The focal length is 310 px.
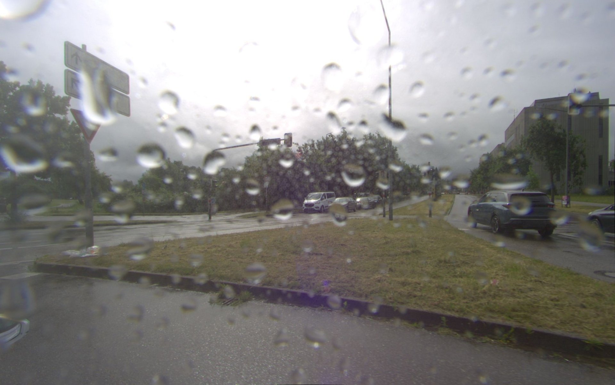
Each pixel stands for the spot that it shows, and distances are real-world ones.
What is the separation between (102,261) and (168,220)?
683 inches

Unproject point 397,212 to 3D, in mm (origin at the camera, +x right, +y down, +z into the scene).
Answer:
(7398, 1106, 25977)

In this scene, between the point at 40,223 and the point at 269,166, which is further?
the point at 269,166

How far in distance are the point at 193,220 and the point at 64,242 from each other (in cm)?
1216

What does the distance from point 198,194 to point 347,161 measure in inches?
845

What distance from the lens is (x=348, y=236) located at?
1009 cm

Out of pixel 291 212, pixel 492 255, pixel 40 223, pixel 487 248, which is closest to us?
pixel 492 255

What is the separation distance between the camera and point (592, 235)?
12.2m

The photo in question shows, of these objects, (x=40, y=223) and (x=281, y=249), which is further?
(x=40, y=223)

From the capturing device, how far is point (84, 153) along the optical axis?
78.1ft

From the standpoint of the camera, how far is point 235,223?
1984cm

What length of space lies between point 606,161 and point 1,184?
15127 centimetres

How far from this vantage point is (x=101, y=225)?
67.2 ft

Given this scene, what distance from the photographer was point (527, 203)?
1106 cm

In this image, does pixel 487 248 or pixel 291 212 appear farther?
pixel 291 212

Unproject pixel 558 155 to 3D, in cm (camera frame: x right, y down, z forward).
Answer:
(2755, -455, 3463)

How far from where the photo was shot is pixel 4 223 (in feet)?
66.6

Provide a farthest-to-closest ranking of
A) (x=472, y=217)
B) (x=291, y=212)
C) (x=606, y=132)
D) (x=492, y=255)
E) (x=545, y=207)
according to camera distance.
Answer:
1. (x=606, y=132)
2. (x=291, y=212)
3. (x=472, y=217)
4. (x=545, y=207)
5. (x=492, y=255)

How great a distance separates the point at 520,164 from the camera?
61.9 meters

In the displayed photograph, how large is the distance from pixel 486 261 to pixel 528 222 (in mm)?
5775

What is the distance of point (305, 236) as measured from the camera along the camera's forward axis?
10428mm

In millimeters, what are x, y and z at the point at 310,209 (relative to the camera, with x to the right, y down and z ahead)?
(259, 1003, 30997)

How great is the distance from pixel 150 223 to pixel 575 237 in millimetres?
23259
